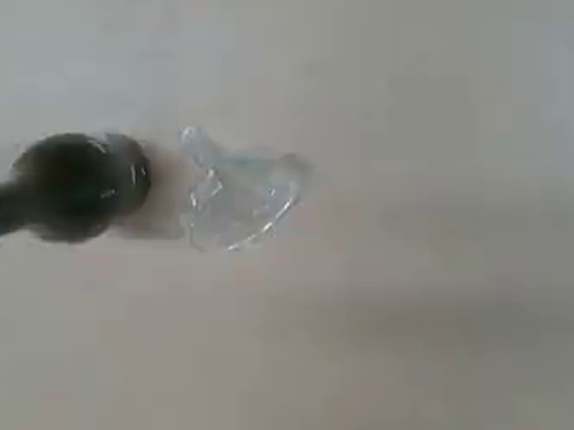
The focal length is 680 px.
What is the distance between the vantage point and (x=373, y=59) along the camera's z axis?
0.620m

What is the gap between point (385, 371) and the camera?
65.8 cm

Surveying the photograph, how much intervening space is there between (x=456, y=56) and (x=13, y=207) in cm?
41.2

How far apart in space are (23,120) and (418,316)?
418 millimetres

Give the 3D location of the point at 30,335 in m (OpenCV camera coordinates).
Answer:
(-0.256, 0.120, 0.647)

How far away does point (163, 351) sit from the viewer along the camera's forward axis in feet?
2.138

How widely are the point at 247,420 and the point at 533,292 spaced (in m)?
0.303

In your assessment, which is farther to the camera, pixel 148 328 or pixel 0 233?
pixel 148 328

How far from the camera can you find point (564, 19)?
2.034 feet

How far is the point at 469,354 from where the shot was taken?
2.157 feet

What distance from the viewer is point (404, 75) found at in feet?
2.044

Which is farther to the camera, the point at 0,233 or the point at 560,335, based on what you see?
the point at 560,335

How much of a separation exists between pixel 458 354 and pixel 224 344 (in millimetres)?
227

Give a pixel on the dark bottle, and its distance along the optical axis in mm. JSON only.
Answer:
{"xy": [51, 191], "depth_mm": 448}

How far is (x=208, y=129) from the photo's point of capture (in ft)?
2.051

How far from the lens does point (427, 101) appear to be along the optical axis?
2.055ft

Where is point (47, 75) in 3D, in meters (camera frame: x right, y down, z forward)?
(-0.221, -0.129, 0.616)
